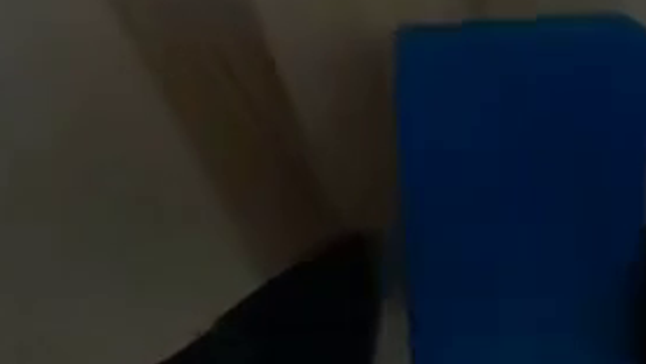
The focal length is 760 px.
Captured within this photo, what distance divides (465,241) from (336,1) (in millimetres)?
31

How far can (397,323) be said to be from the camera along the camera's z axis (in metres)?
0.10

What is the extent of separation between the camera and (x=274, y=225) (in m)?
0.09

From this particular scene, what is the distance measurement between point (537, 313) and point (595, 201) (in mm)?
16

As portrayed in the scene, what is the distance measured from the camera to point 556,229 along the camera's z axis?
0.09 m

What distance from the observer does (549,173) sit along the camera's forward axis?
3.22 inches

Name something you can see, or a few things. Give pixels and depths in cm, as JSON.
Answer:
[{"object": "blue bar", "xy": [518, 239], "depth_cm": 8.5}]

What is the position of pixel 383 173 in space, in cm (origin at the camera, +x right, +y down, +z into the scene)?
(0.7, -0.1, 8.9)

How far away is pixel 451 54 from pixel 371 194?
0.066ft

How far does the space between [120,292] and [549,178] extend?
0.05 m

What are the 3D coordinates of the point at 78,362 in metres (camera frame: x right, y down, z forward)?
(-0.031, 0.023, 0.104)

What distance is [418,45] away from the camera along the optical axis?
0.08 metres

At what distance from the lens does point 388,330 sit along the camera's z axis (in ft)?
0.32

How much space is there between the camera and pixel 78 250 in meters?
0.10

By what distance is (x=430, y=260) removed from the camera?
8.8 cm
